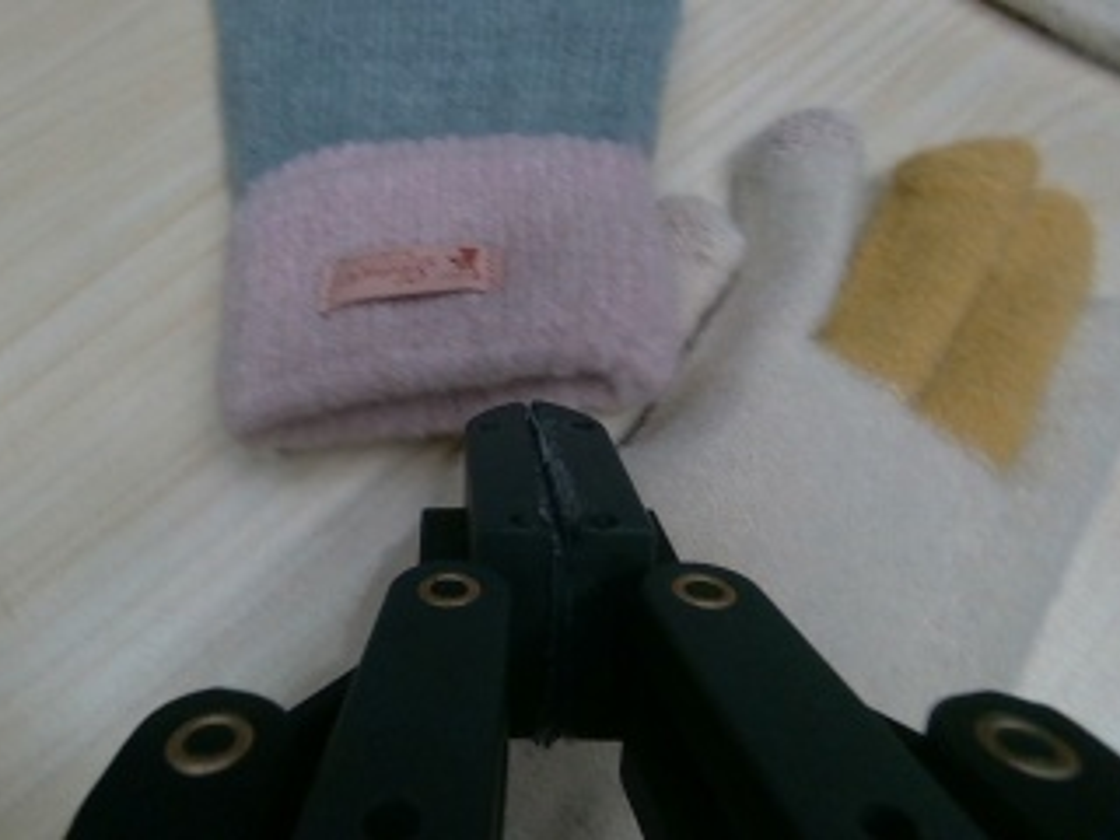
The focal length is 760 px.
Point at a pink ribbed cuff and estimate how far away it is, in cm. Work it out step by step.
Pixel: (540, 327)
Endpoints: (224, 305), (670, 264)
Size in the image = √((670 − 224)² + (305 − 264)²) = 448 px
Real size ≈ 7.9 cm
Distance = focal length × real size / size in the image = 760 × 7.9 / 448 = 13.4 cm
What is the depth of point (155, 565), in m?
0.132
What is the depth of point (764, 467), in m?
0.132
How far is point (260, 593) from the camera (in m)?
0.129
